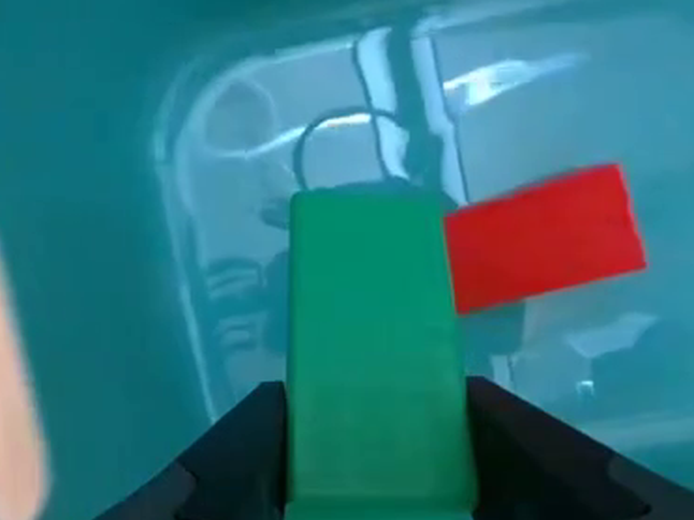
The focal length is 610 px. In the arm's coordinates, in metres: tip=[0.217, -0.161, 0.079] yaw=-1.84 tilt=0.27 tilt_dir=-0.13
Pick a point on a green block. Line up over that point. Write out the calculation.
Green block: at (382, 474)
Going straight down, the gripper lands at: (369, 406)
Error right in the picture ≈ 0.000 m
Error up in the picture ≈ -0.004 m
Picture right, in the arm's axes = (cos(yaw), sin(yaw)) = (cos(-1.84), sin(-1.84)) = (-0.266, -0.964)
Picture up, in the arm's axes = (-sin(yaw), cos(yaw)) = (0.964, -0.266)
Move = error right × picture right + error up × picture up = 0.000 × (-0.266, -0.964) + (-0.004) × (0.964, -0.266) = (-0.004, 0.001) m
Target = tip + move = (0.217, -0.161) + (-0.004, 0.001) = (0.213, -0.160) m
Distance to move = √((-0.004)² + 0.001²) = 0.004 m
Already lined up (within 0.02 m)? 0.004 < 0.02, so yes
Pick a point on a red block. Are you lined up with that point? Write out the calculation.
Red block: at (543, 240)
Going straight down, the gripper lands at: (369, 406)
Error right in the picture ≈ 0.050 m
Error up in the picture ≈ 0.030 m
Picture right, in the arm's axes = (cos(yaw), sin(yaw)) = (cos(-1.84), sin(-1.84)) = (-0.266, -0.964)
Picture up, in the arm's axes = (-sin(yaw), cos(yaw)) = (0.964, -0.266)
Move = error right × picture right + error up × picture up = 0.050 × (-0.266, -0.964) + 0.030 × (0.964, -0.266) = (0.016, -0.056) m
Target = tip + move = (0.217, -0.161) + (0.016, -0.056) = (0.233, -0.217) m
Distance to move = √(0.016² + (-0.056)²) = 0.058 m
Lined up (within 0.02 m)? 0.058 ≥ 0.02, so no
